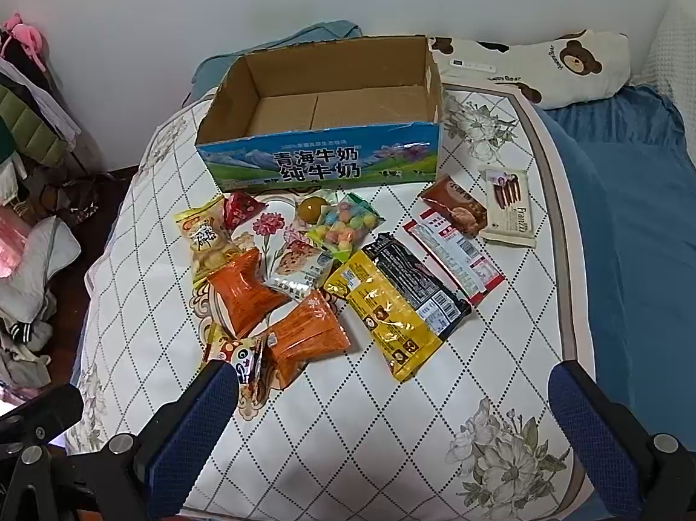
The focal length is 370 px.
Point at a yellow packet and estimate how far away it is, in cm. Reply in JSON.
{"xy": [394, 324], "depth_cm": 42.0}
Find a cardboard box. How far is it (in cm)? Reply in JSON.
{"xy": [347, 111], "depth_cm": 60.8}
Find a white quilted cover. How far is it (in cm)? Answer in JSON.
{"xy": [350, 449], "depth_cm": 38.1}
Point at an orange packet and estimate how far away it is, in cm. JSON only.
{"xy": [246, 299], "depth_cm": 43.5}
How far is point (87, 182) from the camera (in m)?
1.651
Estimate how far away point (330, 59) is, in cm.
57.8
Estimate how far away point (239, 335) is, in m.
0.443
